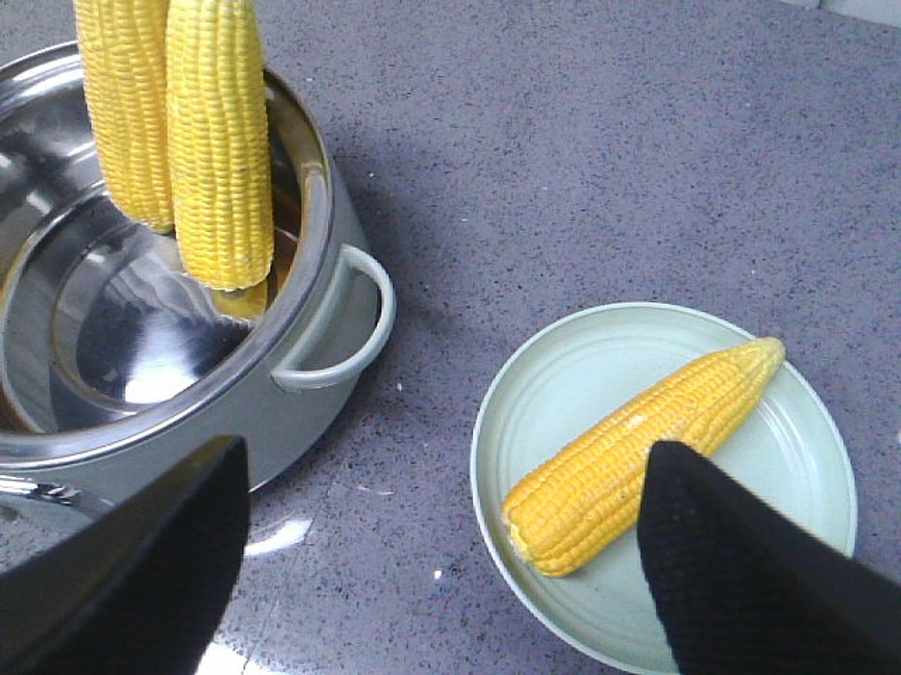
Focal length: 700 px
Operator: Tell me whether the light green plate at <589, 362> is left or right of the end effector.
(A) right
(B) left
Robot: A
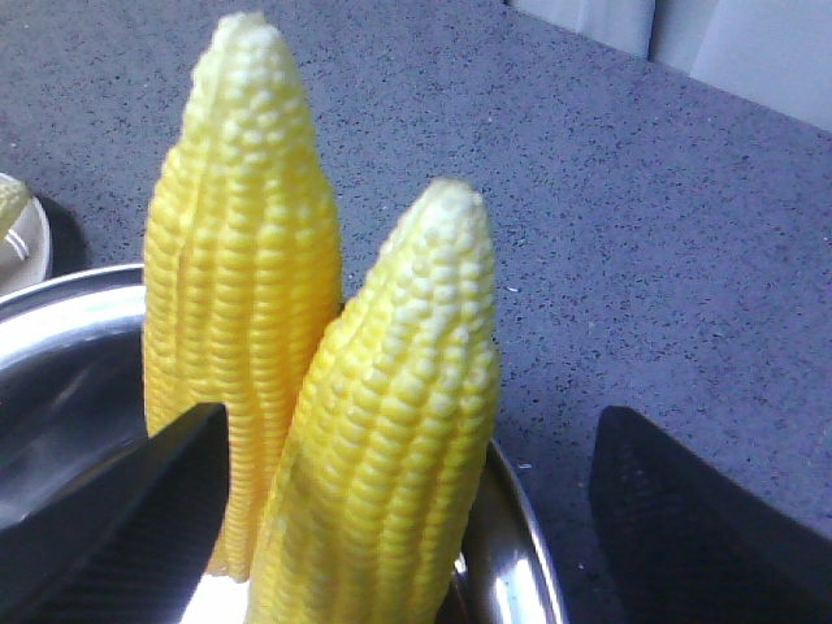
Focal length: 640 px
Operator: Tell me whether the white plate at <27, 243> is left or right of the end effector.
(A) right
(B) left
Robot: B
